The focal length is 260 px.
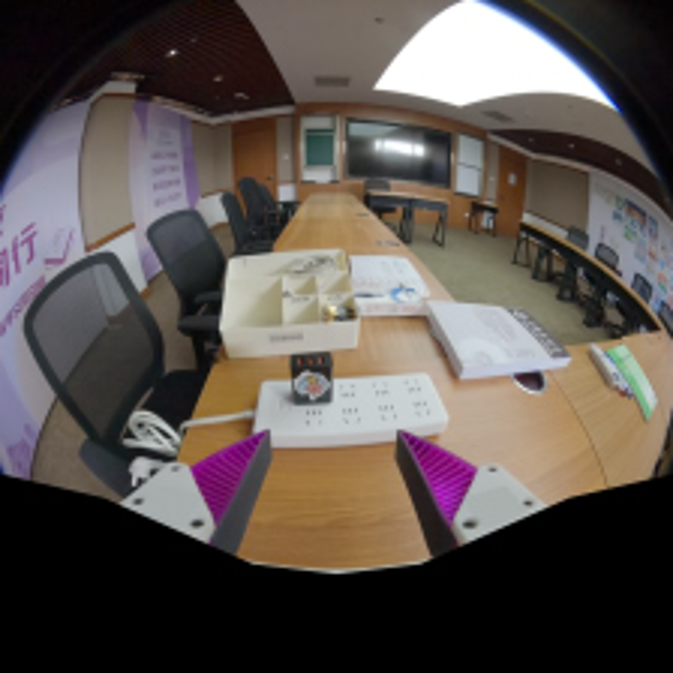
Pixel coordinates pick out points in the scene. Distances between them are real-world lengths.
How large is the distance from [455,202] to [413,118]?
2111 millimetres

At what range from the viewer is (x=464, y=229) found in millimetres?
5147

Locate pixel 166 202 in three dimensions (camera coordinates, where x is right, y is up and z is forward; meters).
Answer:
(-2.239, 1.746, 2.566)

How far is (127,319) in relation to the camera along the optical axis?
0.624 metres

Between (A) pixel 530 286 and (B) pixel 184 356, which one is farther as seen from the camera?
(A) pixel 530 286

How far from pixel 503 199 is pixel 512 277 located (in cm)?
368.4

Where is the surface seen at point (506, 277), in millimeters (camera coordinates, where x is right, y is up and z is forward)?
(2159, 735, 2789)

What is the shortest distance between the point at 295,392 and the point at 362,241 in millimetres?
795

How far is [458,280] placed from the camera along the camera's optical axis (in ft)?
8.448

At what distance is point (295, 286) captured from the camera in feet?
1.433

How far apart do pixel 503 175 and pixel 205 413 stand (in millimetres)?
7049

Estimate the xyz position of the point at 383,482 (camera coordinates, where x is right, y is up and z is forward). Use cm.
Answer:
(4.7, -15.1, 23.8)

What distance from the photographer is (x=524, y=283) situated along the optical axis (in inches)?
106.18

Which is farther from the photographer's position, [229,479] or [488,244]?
[488,244]

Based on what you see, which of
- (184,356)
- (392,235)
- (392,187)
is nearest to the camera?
(392,235)

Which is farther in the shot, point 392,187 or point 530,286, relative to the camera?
point 392,187

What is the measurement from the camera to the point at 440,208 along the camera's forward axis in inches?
128.34

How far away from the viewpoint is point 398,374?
0.375 metres

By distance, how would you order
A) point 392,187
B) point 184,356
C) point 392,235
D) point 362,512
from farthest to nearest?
point 392,187 > point 184,356 > point 392,235 > point 362,512

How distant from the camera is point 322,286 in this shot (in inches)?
17.51

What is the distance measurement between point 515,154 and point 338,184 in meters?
4.673

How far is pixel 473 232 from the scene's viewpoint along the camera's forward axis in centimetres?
498.1

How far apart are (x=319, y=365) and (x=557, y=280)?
461.1 cm
